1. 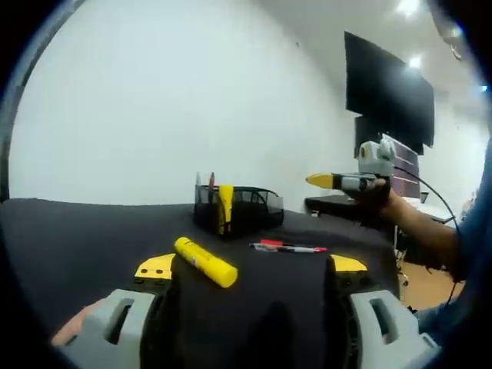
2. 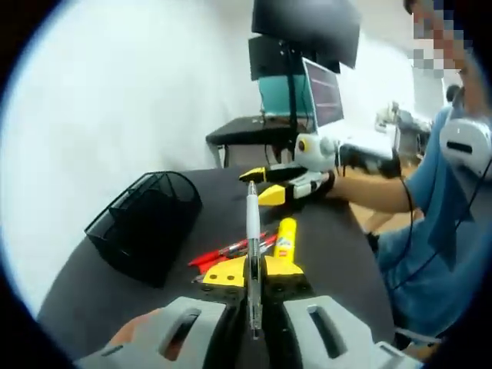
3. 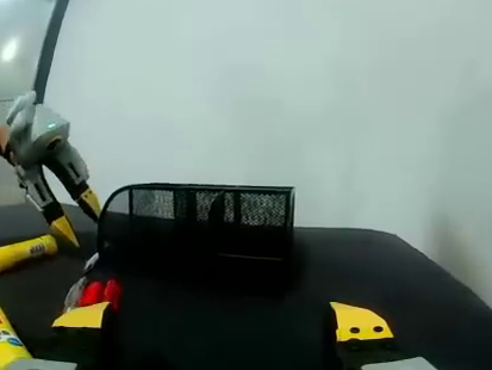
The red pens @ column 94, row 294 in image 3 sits eighteen centimetres from the camera.
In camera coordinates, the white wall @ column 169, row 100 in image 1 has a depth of fifty-one centimetres.
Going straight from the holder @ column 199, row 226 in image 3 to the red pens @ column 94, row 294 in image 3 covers sixteen centimetres.
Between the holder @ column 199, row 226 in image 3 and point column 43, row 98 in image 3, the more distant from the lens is point column 43, row 98 in image 3.
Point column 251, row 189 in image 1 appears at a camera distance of forty-nine centimetres.
